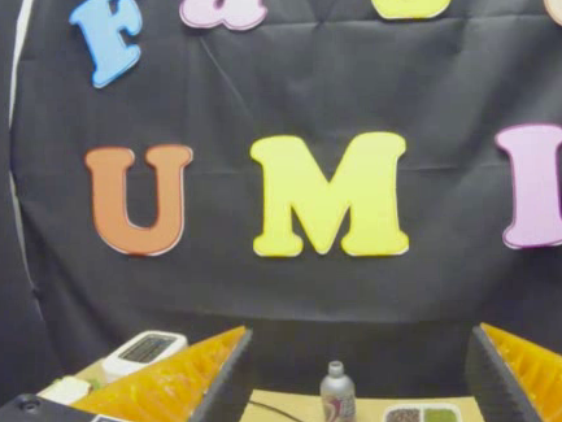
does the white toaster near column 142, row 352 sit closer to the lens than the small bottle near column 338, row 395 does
No.

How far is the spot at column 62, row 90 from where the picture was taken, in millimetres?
~1130 mm.

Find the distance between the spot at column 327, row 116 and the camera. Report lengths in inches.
~37.2 in.

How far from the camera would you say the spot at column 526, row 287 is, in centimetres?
~82.0 cm.

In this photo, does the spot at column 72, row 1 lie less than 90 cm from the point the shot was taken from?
No.

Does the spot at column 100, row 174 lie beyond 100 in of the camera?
No.

